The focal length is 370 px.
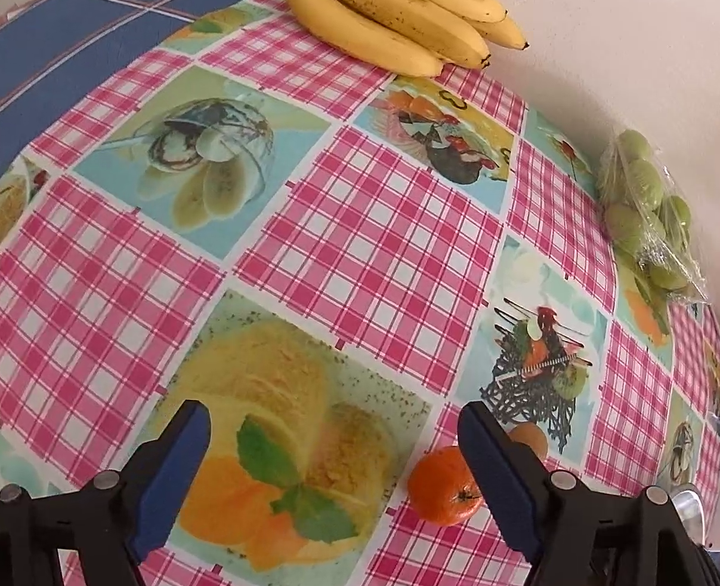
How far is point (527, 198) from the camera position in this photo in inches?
10.07

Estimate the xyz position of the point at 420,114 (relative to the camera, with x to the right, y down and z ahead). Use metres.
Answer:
(0.048, -0.135, 0.253)

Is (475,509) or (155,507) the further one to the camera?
(475,509)

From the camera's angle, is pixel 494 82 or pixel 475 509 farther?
pixel 494 82

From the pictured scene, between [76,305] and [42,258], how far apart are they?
37mm

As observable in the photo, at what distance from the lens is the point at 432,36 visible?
0.753 ft

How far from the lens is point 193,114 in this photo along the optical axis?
0.629ft

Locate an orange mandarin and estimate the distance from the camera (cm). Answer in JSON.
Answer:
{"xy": [444, 486], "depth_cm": 13.5}

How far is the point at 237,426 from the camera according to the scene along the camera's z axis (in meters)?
0.14

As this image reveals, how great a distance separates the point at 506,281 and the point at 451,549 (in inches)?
6.27

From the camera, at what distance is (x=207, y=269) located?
0.16 meters

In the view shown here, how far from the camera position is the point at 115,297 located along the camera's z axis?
14.4 centimetres

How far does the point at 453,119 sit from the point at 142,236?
24.3cm

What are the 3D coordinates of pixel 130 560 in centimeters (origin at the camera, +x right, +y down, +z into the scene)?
(-4.2, 5.0, 4.4)

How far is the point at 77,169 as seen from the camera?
0.16 meters

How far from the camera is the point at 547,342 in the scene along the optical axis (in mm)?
214

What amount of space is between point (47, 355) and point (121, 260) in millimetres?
61
